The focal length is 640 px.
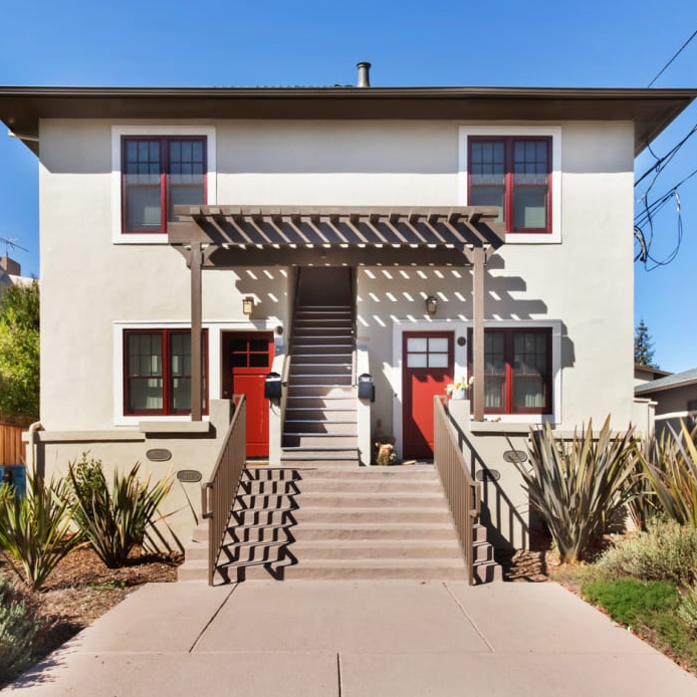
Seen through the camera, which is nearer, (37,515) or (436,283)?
(37,515)

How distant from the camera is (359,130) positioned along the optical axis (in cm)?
1140

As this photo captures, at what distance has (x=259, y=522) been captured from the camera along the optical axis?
8.29 m

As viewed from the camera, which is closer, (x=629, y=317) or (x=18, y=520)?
(x=18, y=520)

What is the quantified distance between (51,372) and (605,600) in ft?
30.1

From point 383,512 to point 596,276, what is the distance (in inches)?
236

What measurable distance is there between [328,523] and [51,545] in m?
3.29

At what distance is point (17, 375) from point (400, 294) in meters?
9.74

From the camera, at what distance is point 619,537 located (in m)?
8.20

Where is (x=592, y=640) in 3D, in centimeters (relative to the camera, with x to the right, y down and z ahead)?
(217, 260, 579)

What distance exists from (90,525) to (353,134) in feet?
25.3

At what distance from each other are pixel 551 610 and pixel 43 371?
8.87m

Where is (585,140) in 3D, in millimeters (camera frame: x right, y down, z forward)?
(4194, -3700, 11407)

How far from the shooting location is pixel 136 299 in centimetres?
1111

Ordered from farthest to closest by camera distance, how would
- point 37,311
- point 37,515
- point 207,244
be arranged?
point 37,311 > point 207,244 > point 37,515

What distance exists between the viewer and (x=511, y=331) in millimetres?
11432

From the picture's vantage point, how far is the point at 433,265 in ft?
34.7

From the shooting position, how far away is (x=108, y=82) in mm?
10468

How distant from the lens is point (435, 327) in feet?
37.3

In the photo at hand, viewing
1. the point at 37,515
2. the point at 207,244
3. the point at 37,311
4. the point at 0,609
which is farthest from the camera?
the point at 37,311

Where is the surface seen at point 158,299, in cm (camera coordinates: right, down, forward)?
(-333, -85, 1112)

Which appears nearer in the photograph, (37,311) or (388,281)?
(388,281)

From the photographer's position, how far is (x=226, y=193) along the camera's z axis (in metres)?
11.2
